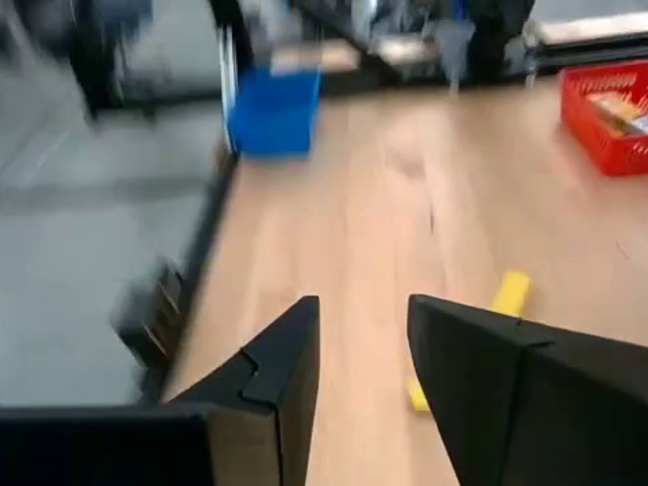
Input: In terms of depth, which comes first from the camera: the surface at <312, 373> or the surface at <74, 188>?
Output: surface at <312, 373>
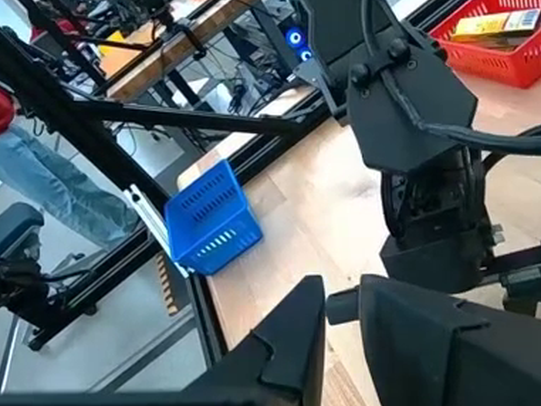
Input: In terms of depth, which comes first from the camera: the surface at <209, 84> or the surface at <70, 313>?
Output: surface at <70, 313>
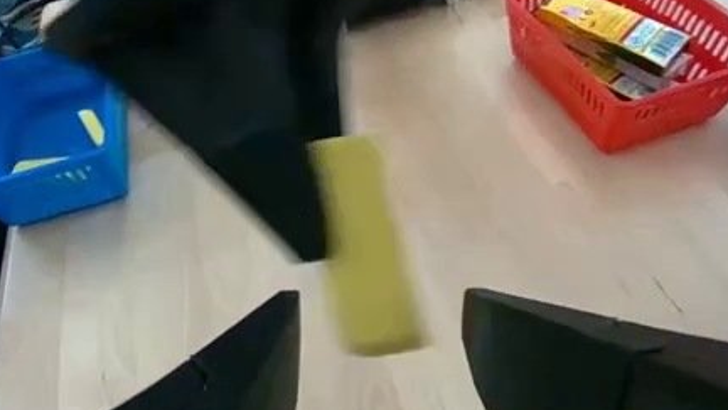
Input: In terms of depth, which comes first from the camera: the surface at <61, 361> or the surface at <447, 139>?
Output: surface at <61, 361>
